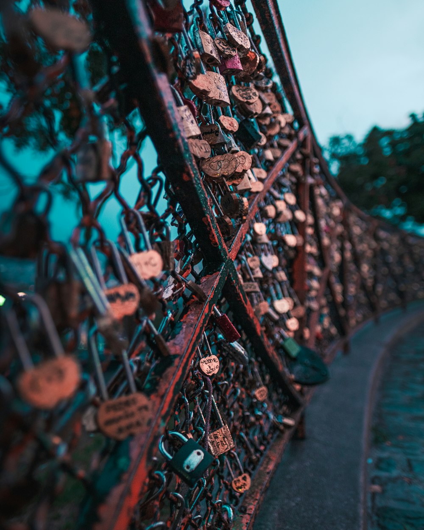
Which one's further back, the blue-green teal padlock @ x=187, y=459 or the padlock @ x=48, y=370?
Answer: blue-green teal padlock
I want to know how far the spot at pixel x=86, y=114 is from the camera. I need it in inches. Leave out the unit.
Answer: 14
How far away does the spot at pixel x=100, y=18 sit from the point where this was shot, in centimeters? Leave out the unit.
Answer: 41
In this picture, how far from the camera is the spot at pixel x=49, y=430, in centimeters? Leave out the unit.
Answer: 32
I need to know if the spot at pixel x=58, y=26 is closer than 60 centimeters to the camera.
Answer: yes
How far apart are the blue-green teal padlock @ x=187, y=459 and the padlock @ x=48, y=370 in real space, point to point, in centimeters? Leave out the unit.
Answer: 25
